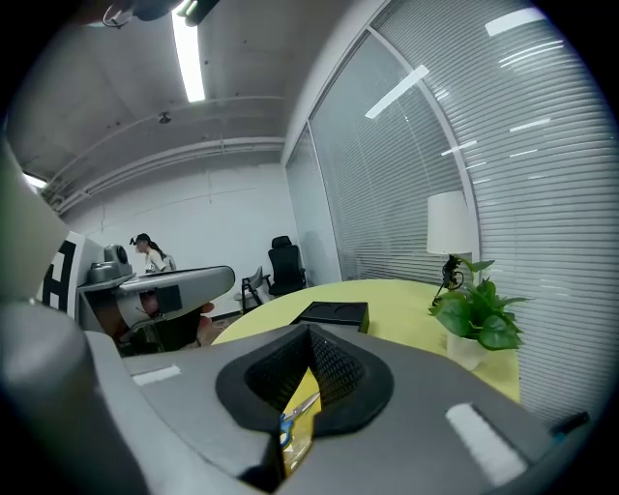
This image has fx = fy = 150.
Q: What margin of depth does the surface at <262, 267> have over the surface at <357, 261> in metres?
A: 1.24m behind.
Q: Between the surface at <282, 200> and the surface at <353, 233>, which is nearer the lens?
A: The surface at <353, 233>, by the look of it.
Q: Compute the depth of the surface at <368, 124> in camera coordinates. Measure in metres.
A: The depth is 0.73m.
